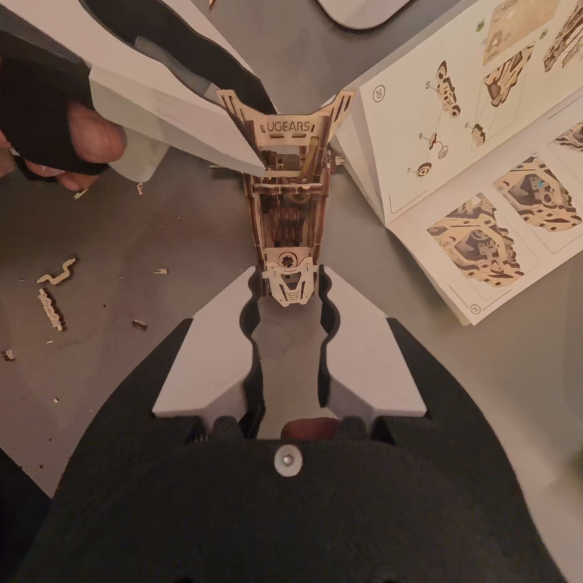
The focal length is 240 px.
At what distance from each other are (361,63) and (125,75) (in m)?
0.160

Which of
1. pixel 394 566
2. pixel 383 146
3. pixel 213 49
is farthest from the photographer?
pixel 383 146

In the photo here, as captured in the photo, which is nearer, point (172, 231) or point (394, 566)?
point (394, 566)

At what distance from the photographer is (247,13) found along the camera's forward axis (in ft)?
0.542

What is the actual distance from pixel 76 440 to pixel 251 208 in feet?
0.733

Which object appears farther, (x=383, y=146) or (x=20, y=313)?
(x=20, y=313)

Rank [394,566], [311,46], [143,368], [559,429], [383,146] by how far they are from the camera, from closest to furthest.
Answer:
[394,566]
[143,368]
[383,146]
[311,46]
[559,429]

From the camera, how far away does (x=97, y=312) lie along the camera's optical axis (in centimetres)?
18.2

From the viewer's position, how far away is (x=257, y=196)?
0.426 ft

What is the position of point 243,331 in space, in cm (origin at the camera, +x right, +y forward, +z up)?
(-1.7, 8.8, -1.4)

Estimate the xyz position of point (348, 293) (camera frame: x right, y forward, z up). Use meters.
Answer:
(0.025, 0.108, -0.001)

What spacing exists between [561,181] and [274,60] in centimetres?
20.9

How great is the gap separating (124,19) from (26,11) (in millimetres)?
50

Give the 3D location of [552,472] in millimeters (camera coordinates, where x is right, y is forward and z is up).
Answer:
(205, 192, -142)

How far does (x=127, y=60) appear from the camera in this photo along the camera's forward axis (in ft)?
0.272

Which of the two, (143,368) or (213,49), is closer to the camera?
(143,368)

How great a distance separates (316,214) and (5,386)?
0.859ft

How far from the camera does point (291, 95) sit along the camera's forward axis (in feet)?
0.558

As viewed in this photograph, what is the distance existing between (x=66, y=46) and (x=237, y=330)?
3.97 inches

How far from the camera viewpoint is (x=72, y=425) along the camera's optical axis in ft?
0.617

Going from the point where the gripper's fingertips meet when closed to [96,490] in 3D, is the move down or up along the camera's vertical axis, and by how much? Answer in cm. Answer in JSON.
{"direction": "down", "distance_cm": 5.4}

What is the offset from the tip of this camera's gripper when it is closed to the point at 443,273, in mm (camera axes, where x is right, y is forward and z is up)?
(100, 10, -3)

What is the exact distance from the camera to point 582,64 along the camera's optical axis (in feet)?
0.510

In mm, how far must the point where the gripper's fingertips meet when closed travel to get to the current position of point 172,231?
95

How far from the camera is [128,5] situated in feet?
0.333

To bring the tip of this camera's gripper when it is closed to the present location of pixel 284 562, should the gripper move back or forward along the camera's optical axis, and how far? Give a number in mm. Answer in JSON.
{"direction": "back", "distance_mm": 115}

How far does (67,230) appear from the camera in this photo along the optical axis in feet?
0.579
